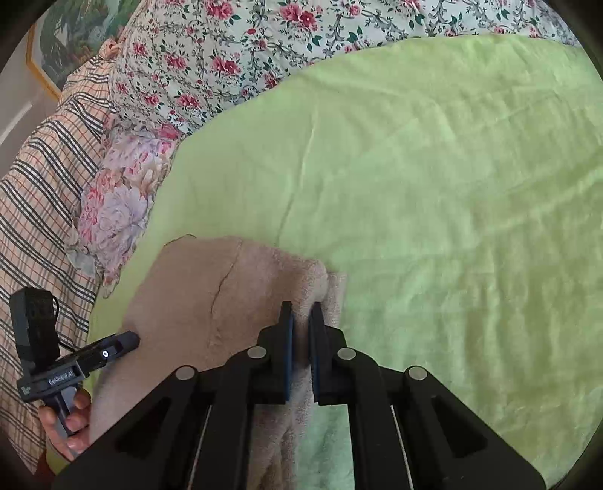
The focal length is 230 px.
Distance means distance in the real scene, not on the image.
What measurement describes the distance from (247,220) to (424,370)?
215 mm

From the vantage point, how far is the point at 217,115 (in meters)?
0.389

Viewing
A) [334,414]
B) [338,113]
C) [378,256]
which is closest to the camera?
[334,414]

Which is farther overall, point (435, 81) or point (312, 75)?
point (312, 75)

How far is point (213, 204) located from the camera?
0.965ft

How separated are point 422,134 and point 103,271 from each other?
696 millimetres

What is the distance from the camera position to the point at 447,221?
0.135 metres

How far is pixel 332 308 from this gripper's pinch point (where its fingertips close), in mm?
19

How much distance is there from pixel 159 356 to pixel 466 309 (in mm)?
229

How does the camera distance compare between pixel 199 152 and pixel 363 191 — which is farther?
pixel 199 152

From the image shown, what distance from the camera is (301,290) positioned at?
4.78 inches

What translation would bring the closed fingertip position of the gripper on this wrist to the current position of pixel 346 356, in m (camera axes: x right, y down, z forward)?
(0.016, 0.003, -0.053)

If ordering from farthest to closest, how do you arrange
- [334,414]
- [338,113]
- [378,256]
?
[338,113] → [378,256] → [334,414]

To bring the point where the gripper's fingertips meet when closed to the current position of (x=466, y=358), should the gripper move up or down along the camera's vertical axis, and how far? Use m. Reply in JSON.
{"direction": "down", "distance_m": 0.024}

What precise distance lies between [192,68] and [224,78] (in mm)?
76

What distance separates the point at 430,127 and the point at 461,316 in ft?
0.511

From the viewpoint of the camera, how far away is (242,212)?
9.94 inches

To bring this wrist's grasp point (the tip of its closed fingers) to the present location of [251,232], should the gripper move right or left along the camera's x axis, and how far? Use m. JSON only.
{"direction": "left", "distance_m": 0.049}

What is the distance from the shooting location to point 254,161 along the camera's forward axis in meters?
0.272

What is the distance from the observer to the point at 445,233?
0.133 meters

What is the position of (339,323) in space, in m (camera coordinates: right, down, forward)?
(0.025, 0.047, 0.138)

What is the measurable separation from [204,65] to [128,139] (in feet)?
1.090

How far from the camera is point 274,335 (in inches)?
3.64

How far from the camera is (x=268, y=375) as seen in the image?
0.237 ft

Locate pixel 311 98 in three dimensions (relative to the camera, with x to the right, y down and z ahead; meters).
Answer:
(0.015, -0.189, 0.249)

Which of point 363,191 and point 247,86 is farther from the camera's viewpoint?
point 247,86

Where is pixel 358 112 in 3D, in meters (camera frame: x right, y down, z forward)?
(0.061, -0.139, 0.203)
